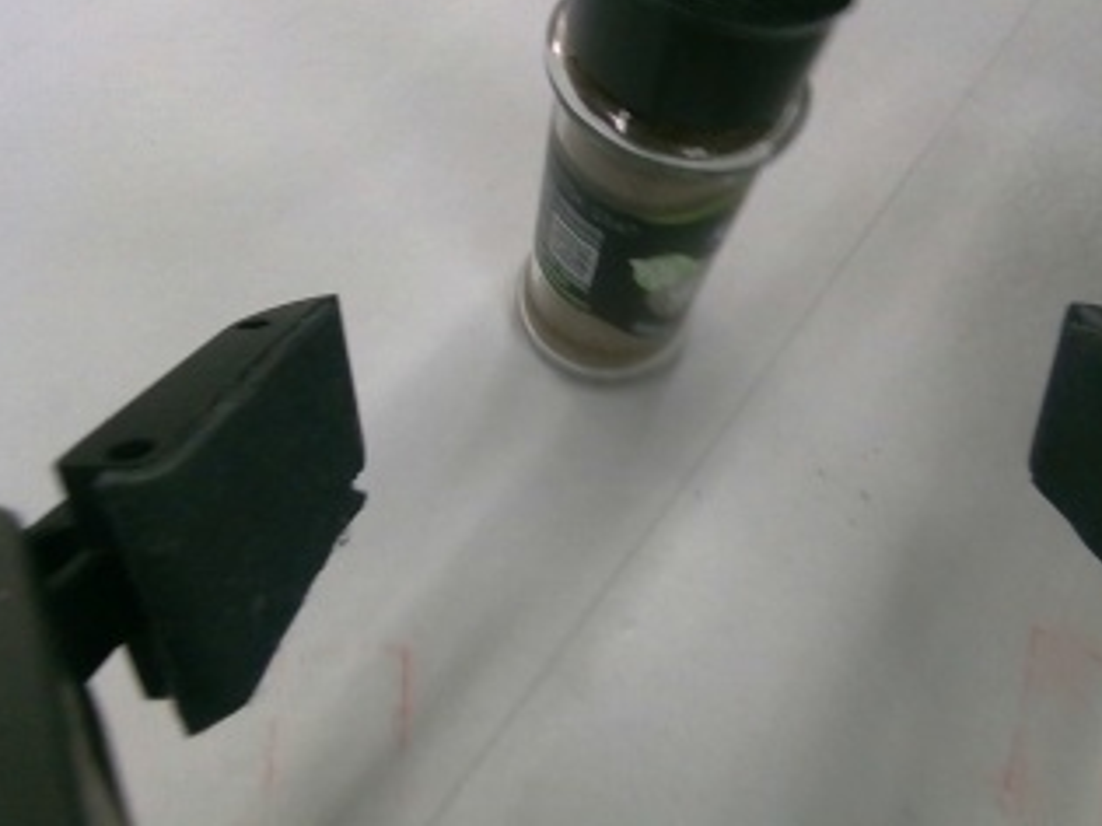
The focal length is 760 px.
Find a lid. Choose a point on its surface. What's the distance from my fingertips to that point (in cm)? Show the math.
Where the fingertips would meet: pixel (684, 373), depth: about 10.8 cm
Lid: pixel (694, 50), depth: about 9.8 cm
Forward = object depth - fingertip depth = 9.8 - 10.8 = -1.0 cm
Right of the fingertips: about 0.1 cm
Down from the fingertips: about -4.1 cm
Total distance = sqrt(forward^2 + right^2 + down^2) = sqrt((-1.0)^2 + 0.1^2 + (-4.1)^2) = 4.2 cm
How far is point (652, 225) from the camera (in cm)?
12.6
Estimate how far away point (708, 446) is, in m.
0.18
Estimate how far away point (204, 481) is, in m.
0.06
